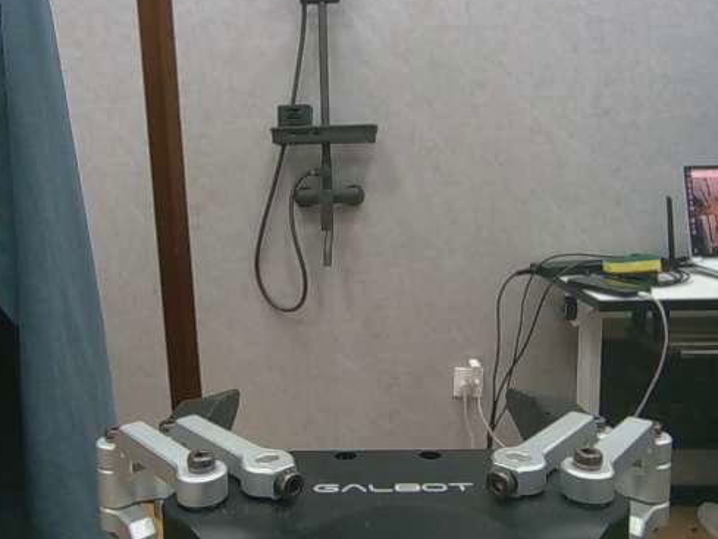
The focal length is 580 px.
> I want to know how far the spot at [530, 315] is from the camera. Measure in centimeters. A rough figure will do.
The depth is 164 centimeters.
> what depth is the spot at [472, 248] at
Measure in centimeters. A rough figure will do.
The depth is 164 centimeters.
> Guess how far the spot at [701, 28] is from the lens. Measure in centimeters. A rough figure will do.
Estimated at 153 centimeters.
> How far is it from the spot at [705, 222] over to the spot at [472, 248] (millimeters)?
Estimated: 570 millimeters.
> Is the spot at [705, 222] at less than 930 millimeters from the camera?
No.
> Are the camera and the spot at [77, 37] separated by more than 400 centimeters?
No.
